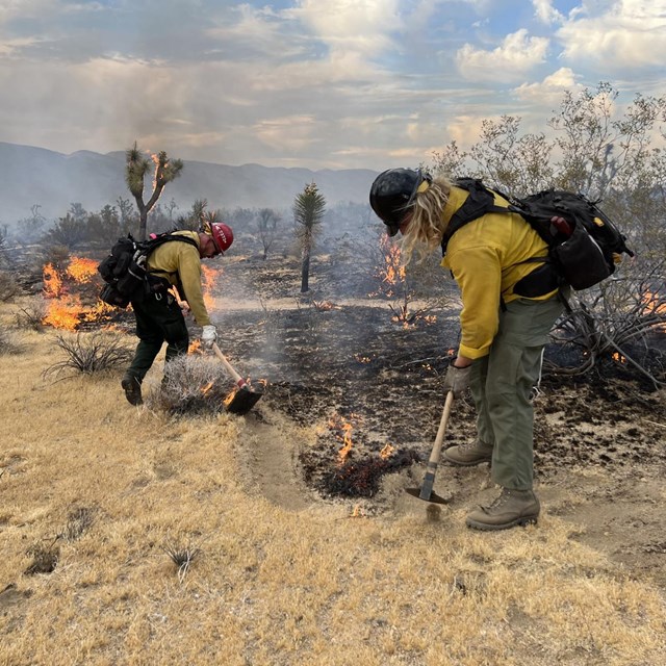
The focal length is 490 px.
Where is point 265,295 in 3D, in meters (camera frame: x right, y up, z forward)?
(-1.88, 1.07, 13.88)

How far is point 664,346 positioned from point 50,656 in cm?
651

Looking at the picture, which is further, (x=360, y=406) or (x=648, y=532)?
(x=360, y=406)

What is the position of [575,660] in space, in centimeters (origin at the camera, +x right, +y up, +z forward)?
(96, -129, 194)

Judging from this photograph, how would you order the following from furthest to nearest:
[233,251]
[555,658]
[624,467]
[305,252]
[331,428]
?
[233,251]
[305,252]
[331,428]
[624,467]
[555,658]

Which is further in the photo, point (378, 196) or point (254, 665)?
point (378, 196)

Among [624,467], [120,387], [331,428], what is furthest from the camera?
[120,387]

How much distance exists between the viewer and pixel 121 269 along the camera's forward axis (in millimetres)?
4422

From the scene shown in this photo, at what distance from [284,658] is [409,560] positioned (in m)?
0.83

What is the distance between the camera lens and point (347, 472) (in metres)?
3.67

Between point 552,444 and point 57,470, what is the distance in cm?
373

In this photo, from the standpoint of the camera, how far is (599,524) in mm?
2893

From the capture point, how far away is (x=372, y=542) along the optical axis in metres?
2.79

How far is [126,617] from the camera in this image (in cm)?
222

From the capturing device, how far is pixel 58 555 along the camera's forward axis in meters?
2.62

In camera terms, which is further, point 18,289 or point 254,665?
point 18,289

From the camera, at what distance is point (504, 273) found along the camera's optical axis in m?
2.76

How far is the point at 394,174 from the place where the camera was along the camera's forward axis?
271cm

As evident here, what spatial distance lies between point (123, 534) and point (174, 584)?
568 mm

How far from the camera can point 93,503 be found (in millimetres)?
3139

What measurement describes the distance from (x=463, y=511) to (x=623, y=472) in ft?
4.34

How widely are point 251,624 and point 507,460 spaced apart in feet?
5.42

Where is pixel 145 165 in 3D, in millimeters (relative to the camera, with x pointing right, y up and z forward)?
(-5789, 5148, 15234)
